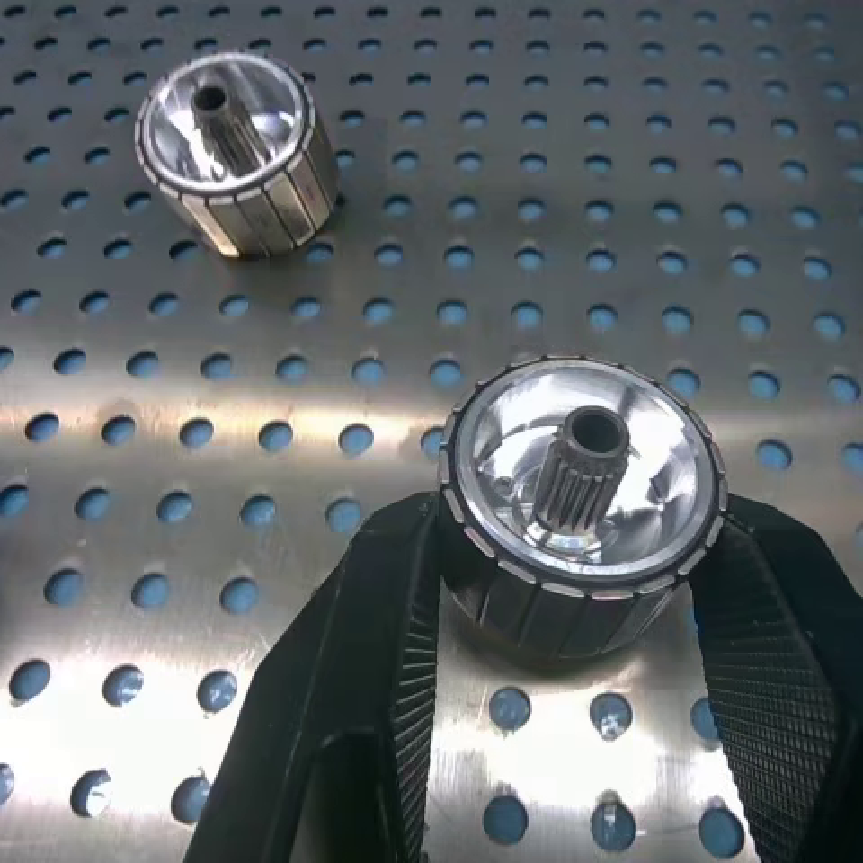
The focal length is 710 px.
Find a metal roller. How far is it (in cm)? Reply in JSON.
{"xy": [231, 139], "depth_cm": 13.6}
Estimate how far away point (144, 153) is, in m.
0.138
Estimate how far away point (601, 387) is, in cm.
9.6
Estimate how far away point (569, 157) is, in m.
0.169
